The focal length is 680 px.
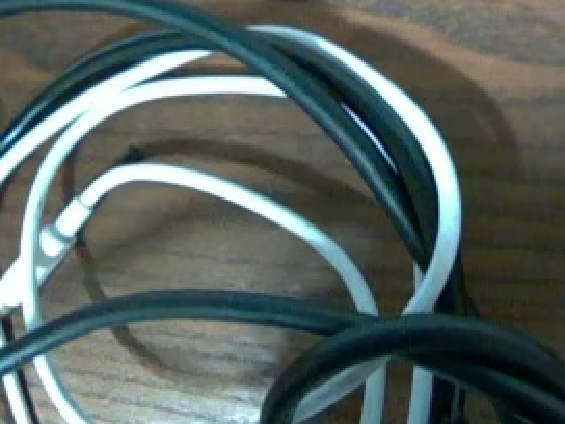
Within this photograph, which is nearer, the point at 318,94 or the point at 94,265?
the point at 318,94

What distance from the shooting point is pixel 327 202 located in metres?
0.12

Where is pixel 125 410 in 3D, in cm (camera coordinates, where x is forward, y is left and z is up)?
(13.0, 3.1, -3.9)

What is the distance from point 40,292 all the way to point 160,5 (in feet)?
0.20

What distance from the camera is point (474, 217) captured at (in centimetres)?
11.3

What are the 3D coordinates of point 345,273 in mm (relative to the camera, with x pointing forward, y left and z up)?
(112, -11, -10)

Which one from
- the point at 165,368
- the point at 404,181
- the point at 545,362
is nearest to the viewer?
the point at 545,362

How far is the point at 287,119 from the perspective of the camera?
0.410 ft

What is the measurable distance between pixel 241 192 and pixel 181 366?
3.6 cm

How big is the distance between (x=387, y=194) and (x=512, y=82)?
2.9 centimetres

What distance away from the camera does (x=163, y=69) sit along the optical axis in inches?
5.01

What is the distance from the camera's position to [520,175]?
4.39 inches

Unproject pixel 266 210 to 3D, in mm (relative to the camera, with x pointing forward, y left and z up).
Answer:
(118, 3, 0)

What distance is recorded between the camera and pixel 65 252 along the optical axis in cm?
13.5

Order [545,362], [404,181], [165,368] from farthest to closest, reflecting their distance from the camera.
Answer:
[165,368]
[404,181]
[545,362]

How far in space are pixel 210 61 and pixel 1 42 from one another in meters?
0.05

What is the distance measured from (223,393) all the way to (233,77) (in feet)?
0.19

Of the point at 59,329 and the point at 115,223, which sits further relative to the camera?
the point at 115,223

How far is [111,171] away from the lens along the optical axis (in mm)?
131

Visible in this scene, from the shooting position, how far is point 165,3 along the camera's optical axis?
11.9 cm

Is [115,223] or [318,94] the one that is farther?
[115,223]

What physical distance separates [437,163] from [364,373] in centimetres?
3.4

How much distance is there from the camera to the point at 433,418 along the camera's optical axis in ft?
0.34
